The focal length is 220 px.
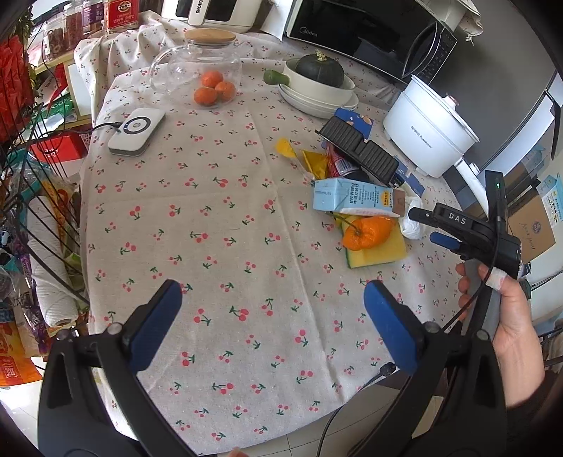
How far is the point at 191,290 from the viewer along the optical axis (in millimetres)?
184

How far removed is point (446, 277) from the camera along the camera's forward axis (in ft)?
0.889

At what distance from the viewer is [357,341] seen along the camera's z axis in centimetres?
19.9

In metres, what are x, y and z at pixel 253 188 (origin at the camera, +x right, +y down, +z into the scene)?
(-0.022, -0.040, 0.260)

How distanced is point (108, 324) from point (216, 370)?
109mm

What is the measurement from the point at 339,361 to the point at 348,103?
43.1 cm

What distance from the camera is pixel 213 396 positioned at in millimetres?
139

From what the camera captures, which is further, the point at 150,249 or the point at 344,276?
the point at 344,276

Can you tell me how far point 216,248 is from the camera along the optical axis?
0.211 m

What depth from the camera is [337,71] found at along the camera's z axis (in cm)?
33.2

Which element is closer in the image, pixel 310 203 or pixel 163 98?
pixel 310 203

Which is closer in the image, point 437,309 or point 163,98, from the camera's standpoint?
point 437,309

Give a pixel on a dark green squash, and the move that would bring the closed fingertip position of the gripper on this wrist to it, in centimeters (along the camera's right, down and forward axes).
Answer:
(319, 72), offset (8.9, -31.3, 19.7)

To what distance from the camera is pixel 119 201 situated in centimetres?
19.9

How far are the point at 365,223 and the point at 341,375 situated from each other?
6.61 inches

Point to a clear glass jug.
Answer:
[195,67]

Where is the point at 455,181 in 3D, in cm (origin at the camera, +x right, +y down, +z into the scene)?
(62.2, -13.5, 53.1)

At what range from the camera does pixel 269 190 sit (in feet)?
0.871

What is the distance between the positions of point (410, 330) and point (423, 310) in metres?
0.246
